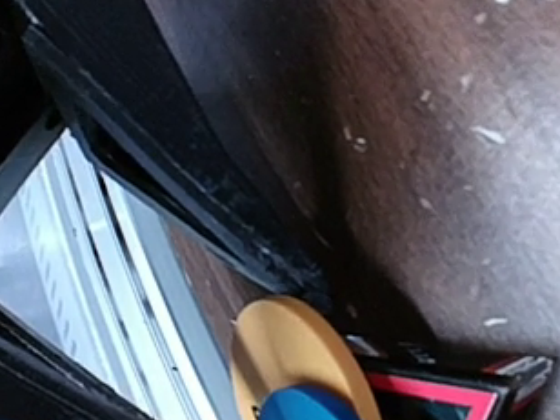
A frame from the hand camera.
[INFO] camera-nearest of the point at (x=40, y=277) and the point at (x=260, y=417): the point at (x=260, y=417)
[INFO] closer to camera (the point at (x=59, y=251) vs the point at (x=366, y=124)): the point at (x=366, y=124)
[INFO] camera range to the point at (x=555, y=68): 77 mm
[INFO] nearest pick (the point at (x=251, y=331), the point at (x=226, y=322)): the point at (x=251, y=331)
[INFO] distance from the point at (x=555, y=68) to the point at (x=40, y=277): 292 mm
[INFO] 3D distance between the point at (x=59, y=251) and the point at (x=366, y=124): 210 mm
